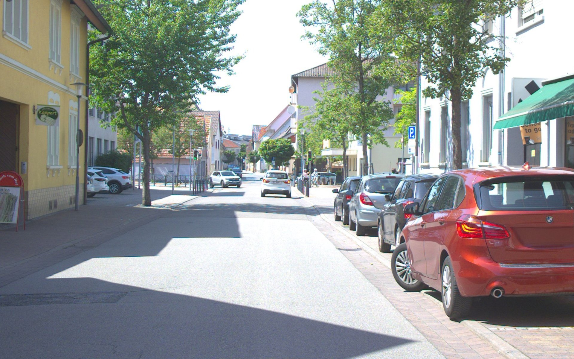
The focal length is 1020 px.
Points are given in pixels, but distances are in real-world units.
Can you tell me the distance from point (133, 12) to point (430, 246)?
115 ft

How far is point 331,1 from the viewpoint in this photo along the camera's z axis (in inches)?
1110

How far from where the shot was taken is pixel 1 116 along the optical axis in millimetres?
24589

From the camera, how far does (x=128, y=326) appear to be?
8.95 m

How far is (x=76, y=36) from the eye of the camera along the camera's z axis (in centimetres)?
3578

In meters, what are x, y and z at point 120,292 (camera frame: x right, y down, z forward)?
(-1.85, 1.30, 11.55)

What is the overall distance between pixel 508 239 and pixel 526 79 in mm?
10909

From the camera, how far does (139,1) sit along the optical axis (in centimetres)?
4062

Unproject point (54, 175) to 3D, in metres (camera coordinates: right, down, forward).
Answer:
(-7.25, 0.00, 32.15)

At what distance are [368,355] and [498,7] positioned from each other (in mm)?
9448

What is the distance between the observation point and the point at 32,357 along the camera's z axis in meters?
7.41

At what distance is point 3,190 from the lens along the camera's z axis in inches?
957

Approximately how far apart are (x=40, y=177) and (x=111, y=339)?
73.9 feet

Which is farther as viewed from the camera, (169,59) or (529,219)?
(169,59)

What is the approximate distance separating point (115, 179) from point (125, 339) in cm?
4454

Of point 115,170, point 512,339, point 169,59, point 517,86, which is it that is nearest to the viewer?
point 512,339

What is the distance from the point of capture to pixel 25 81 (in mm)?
27390

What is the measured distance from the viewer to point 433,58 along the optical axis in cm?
1529

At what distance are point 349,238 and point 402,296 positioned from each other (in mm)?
11274

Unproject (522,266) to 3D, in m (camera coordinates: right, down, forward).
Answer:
(2.28, 0.86, 9.84)

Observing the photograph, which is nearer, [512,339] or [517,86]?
[512,339]

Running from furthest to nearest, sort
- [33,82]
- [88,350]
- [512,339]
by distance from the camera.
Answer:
[33,82] > [512,339] > [88,350]
